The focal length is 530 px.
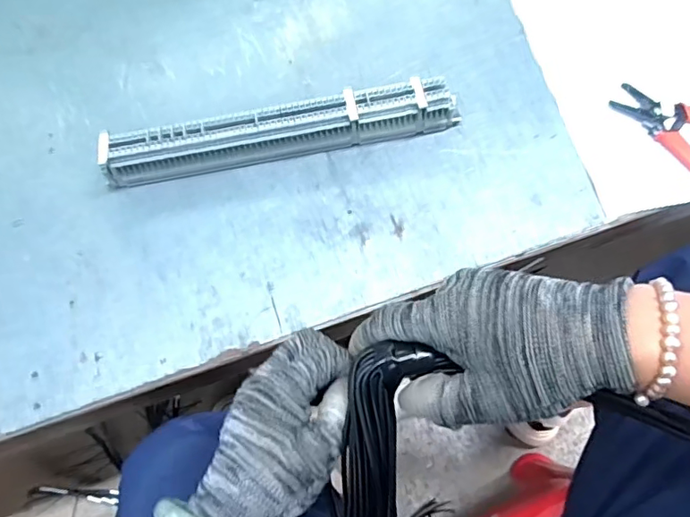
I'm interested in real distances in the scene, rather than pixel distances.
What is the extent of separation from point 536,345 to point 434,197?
0.33 meters

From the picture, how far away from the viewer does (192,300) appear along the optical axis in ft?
1.72

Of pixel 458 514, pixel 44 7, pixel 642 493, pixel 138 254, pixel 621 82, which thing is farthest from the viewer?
pixel 458 514

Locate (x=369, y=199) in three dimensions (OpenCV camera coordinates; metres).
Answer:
(0.026, -0.062, 0.561)

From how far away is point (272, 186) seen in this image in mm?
582

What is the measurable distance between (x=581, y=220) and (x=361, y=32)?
354mm

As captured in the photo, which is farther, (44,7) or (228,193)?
(44,7)

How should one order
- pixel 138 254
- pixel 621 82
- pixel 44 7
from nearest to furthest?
pixel 138 254 → pixel 621 82 → pixel 44 7

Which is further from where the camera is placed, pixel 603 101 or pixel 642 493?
pixel 603 101

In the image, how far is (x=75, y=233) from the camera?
0.57 m

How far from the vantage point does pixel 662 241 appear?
1.04 meters

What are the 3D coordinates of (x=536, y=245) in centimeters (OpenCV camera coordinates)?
(19.3, -1.3, 53.5)

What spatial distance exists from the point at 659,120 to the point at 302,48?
420mm

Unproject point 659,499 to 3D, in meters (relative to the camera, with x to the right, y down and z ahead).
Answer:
(0.255, 0.196, 0.432)

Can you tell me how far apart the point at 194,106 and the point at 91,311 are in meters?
0.27

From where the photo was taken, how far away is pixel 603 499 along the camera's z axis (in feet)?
1.59

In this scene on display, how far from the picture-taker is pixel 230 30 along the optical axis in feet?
2.24

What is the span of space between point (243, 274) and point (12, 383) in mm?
240

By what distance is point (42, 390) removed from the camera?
19.69 inches

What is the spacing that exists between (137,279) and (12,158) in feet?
0.80

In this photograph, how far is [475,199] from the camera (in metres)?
0.55

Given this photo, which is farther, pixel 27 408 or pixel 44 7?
pixel 44 7

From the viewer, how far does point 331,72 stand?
64.0 cm
